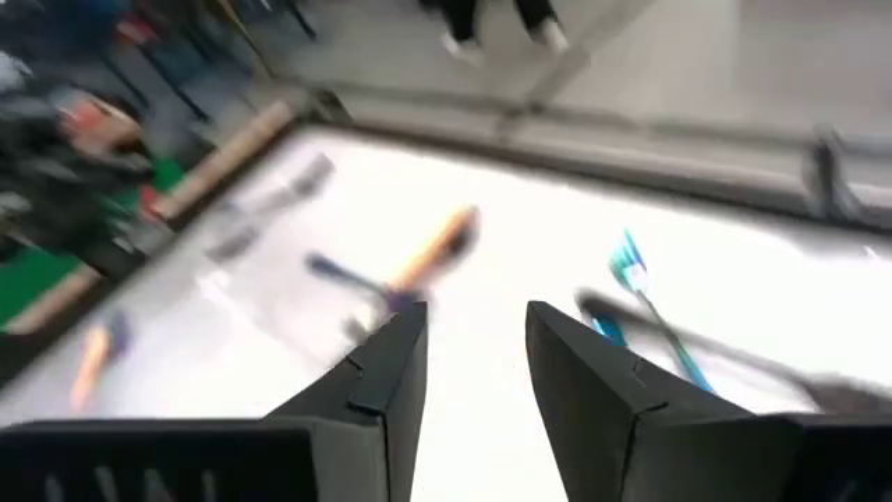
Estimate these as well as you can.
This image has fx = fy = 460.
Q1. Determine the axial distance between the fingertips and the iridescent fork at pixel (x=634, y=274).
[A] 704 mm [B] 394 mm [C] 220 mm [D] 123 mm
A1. C

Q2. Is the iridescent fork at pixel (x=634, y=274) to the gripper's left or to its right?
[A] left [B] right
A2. B

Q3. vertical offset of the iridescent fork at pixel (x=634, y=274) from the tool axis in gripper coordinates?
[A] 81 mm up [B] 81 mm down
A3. B

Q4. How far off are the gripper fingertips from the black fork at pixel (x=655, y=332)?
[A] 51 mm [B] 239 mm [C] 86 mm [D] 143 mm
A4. B

